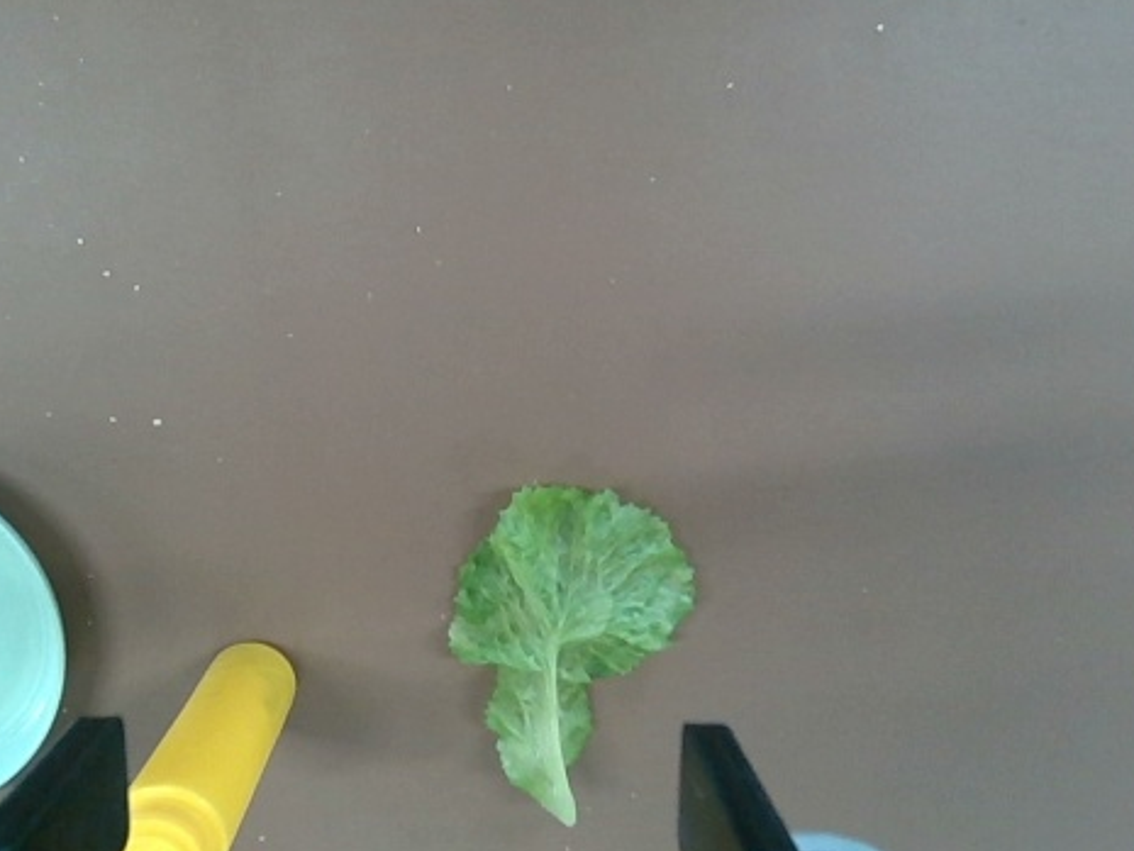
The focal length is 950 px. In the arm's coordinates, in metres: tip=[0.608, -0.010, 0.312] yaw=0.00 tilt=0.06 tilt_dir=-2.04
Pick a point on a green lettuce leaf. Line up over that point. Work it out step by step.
Green lettuce leaf: pixel (564, 608)
Spot straight below the gripper: (464, 415)
Offset right in the image ≈ 0.049 m
Offset up in the image ≈ -0.096 m
Image right, in the arm's axes = (cos(yaw), sin(yaw)) = (cos(0.00), sin(0.00)) = (1.000, 0.000)
Image up, in the arm's axes = (-sin(yaw), cos(yaw)) = (0.000, 1.000)
Move = offset right · image right + offset up · image up = 0.049 · (1.000, 0.000) + (-0.096) · (0.000, 1.000) = (0.049, -0.096) m
Goal = tip + move = (0.608, -0.010) + (0.049, -0.096) = (0.657, -0.106) m
Length of the move = √(0.049² + (-0.096)²) = 0.108 m
Lined up before the move (within 0.02 m)? 0.108 ≥ 0.02, so no
